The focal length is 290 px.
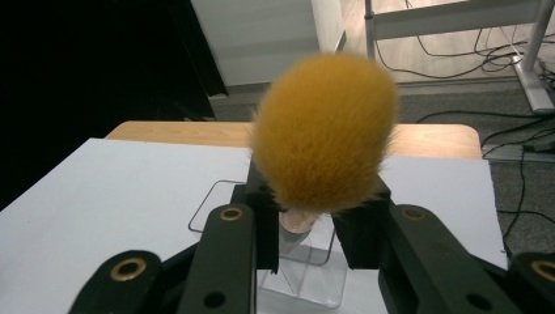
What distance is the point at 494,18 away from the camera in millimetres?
1334

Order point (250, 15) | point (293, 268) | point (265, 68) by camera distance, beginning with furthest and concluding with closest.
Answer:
point (265, 68), point (250, 15), point (293, 268)

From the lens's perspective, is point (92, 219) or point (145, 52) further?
point (145, 52)

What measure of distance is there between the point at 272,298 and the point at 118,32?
137.0 cm

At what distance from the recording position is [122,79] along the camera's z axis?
1282 millimetres

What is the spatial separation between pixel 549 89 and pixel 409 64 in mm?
710

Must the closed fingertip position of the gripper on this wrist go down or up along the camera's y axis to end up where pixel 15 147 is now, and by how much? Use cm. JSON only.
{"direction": "up", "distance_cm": 3.8}

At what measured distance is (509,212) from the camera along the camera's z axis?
998 millimetres

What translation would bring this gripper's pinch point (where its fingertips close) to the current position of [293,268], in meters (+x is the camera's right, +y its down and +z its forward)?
(0.005, 0.087, 0.125)

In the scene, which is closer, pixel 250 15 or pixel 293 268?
pixel 293 268

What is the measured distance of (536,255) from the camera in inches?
2.30

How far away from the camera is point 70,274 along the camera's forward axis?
0.387 meters

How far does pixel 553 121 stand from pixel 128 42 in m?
1.914

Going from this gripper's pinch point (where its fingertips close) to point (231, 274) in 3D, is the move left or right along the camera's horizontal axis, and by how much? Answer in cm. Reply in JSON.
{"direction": "left", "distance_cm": 1.7}

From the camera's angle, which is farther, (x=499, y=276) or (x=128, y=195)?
(x=128, y=195)

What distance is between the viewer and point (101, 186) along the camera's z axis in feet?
1.714

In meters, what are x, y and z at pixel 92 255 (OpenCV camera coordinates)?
(-0.263, 0.141, 0.402)

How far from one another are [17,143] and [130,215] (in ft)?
2.686

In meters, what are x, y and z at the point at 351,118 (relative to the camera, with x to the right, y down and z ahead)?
(0.014, -0.007, 0.053)

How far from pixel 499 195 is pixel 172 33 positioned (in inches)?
60.81

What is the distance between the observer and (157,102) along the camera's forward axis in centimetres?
149.7

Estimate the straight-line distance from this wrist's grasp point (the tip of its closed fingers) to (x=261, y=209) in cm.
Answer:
3.6

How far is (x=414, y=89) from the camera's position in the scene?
64.57 inches

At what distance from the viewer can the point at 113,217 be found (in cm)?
45.2

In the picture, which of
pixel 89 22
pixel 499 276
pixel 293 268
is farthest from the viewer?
pixel 89 22

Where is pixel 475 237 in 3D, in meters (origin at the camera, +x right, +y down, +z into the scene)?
(0.201, 0.082, 0.286)

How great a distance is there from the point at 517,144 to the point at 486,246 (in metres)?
1.220
